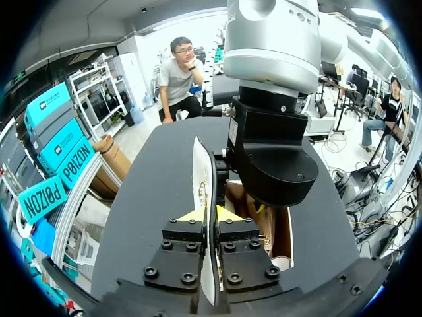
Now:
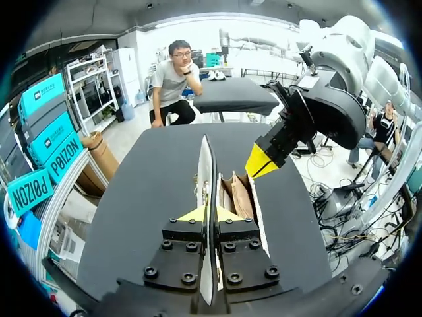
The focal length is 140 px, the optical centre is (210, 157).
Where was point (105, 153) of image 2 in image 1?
[117, 155]
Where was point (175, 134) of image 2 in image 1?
[187, 127]
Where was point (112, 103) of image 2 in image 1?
[120, 108]
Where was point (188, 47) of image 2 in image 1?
[189, 43]
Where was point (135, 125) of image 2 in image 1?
[145, 127]
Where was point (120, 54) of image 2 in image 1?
[122, 60]
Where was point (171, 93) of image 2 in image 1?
[178, 90]
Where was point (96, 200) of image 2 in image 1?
[111, 204]
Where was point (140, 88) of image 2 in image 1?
[147, 91]
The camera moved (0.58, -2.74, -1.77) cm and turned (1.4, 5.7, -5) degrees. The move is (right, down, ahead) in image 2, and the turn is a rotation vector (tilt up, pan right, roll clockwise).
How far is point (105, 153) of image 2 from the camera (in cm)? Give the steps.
In image 1: (117, 155)
Lens distortion: too large to triangulate
Depth by eye: about 83.8 cm
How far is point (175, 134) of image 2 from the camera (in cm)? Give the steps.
In image 1: (187, 127)
Lens distortion: small
Without the rotation = (187, 127) rotated by (-1.4, -5.7, 5) degrees = (175, 127)
Shift in y = 127 - 134 = -7 px, too small to triangulate
Depth by eye: about 65.5 cm
